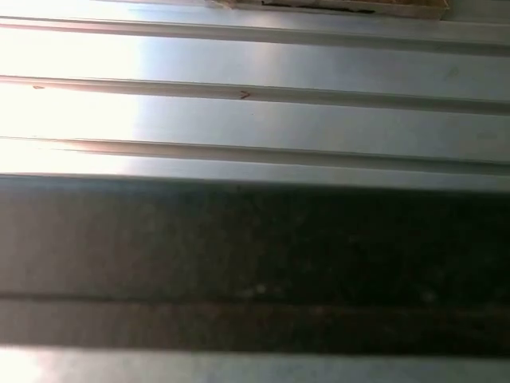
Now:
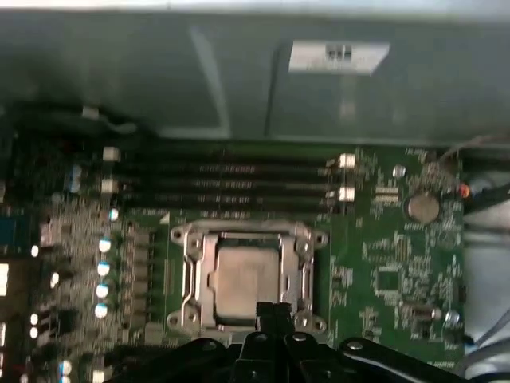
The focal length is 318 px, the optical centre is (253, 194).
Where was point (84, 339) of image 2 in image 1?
out of view
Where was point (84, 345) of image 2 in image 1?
out of view
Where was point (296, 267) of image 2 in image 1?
out of view
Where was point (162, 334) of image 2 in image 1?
out of view
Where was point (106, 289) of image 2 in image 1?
out of view
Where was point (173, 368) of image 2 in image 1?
on the gripper
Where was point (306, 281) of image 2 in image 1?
out of view
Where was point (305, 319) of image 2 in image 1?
out of view
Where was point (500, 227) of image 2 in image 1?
out of view
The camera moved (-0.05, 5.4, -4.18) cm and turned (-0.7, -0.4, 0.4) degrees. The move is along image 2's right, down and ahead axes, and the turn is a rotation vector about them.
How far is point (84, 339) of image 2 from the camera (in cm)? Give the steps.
In image 1: out of view, so can't triangulate
Depth by eye ≈ 20.3 cm
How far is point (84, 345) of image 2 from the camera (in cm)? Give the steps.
In image 1: out of view, so can't triangulate
Depth by eye ≈ 20.3 cm
